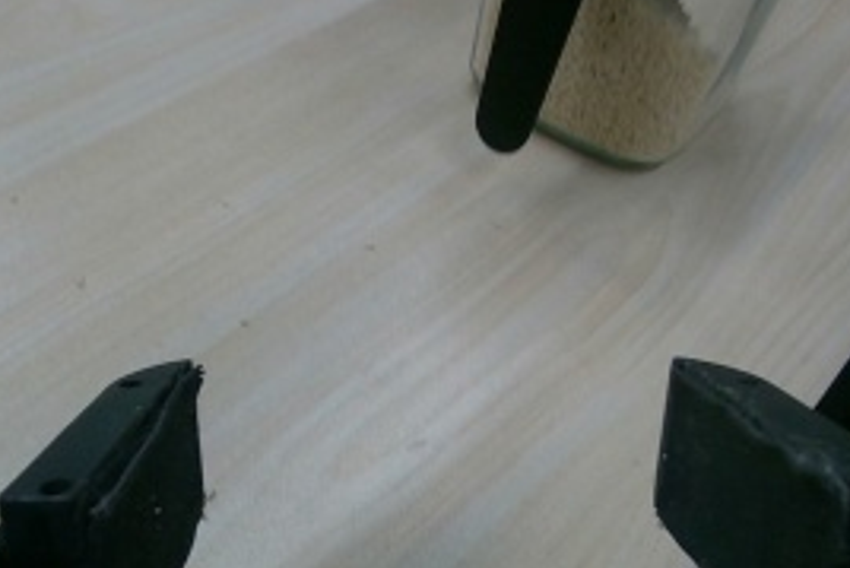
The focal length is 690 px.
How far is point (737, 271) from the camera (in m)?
0.18
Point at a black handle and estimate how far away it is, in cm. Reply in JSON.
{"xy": [534, 42], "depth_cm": 15.6}
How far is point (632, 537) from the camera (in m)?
0.14
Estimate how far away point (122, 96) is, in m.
0.21
